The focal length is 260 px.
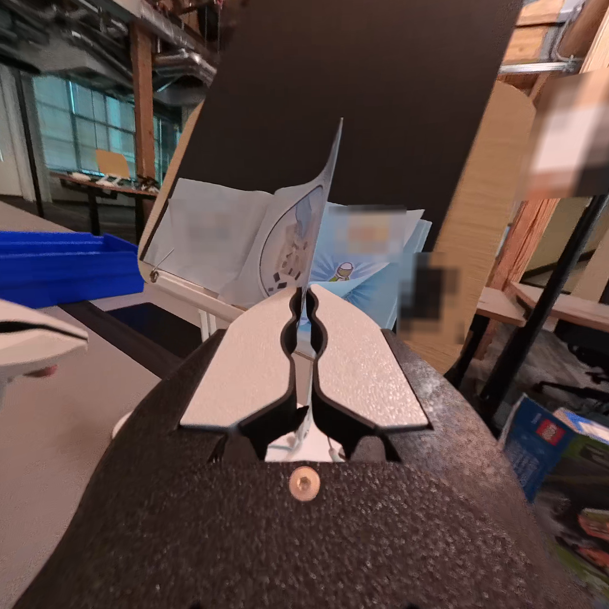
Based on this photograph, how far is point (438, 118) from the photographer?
0.633 ft

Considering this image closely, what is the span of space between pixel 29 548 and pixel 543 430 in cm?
39.5

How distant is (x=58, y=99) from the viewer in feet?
16.19

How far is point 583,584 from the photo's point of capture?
7.41 inches

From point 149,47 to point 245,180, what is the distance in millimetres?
5068

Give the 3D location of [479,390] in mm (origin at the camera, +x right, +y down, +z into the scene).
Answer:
(1221, 600, 1786)

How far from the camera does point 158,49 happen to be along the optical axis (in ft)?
12.29

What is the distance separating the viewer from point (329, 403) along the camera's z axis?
69mm

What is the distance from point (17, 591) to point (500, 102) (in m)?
0.46

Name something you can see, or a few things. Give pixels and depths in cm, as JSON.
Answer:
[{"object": "blue bin", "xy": [65, 267], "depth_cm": 47.9}]

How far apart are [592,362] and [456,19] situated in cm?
234.0

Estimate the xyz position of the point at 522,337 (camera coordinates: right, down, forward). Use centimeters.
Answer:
(93.4, 13.9, 109.5)

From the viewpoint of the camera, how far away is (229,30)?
11.948ft

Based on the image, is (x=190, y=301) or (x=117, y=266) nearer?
(x=190, y=301)

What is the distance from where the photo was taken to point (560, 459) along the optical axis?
0.19 m

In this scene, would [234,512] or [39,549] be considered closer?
[234,512]

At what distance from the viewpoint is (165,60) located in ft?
11.71

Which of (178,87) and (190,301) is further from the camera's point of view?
(178,87)
